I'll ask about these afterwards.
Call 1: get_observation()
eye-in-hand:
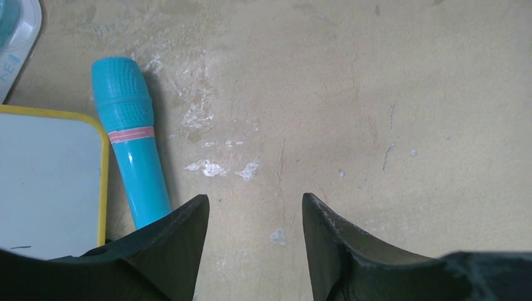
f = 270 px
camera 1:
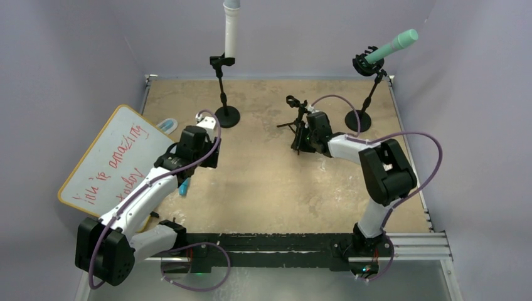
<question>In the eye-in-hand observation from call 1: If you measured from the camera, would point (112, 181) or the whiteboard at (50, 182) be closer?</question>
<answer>the whiteboard at (50, 182)</answer>
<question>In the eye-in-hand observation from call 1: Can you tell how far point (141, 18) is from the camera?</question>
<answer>25.6 centimeters</answer>
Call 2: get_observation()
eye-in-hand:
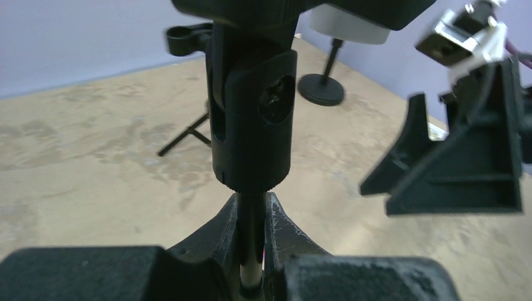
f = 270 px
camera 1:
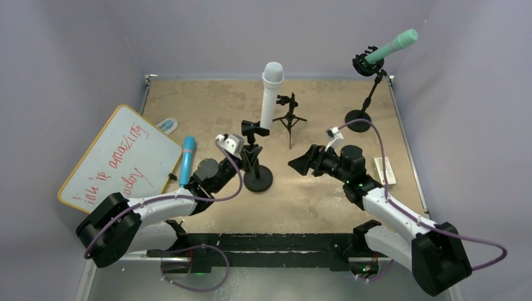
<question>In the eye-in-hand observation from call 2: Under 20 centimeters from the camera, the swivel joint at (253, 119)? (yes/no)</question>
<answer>yes</answer>
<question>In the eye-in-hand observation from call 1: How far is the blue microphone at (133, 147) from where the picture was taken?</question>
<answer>22.5 centimeters</answer>
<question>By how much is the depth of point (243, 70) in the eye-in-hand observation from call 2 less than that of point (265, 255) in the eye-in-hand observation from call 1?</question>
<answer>19.9 centimeters</answer>
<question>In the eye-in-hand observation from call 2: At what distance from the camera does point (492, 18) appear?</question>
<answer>21.3 centimeters</answer>
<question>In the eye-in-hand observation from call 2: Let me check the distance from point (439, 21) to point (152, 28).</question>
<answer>52.5 centimeters</answer>
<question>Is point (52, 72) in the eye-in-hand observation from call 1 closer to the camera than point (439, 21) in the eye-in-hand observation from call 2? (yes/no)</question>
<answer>no</answer>
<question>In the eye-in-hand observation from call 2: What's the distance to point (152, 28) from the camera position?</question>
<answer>55.1 centimeters</answer>
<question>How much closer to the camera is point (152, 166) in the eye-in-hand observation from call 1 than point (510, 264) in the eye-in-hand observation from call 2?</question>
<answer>13.6 centimeters</answer>
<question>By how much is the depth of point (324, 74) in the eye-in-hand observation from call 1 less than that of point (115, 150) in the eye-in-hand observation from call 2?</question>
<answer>13.7 centimeters</answer>
